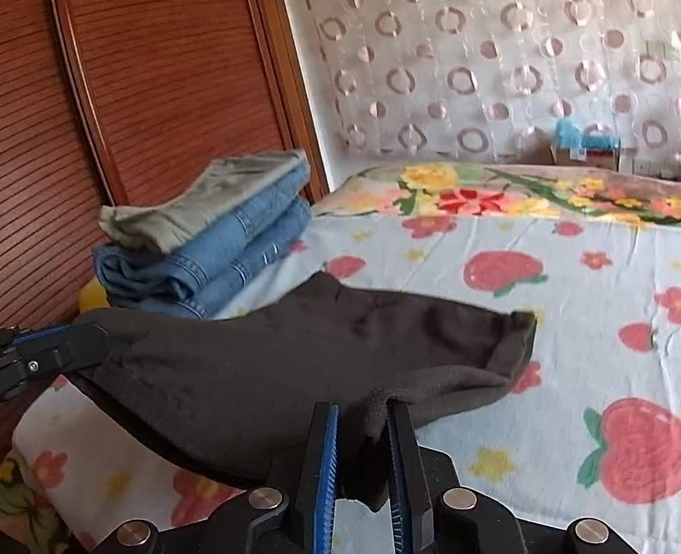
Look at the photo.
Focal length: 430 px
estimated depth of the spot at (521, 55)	166.9 centimeters
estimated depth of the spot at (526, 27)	158.7 centimeters
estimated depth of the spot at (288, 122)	137.8 centimeters
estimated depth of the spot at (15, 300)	69.9 centimeters
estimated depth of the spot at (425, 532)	6.8 centimeters
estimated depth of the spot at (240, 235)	47.8 centimeters
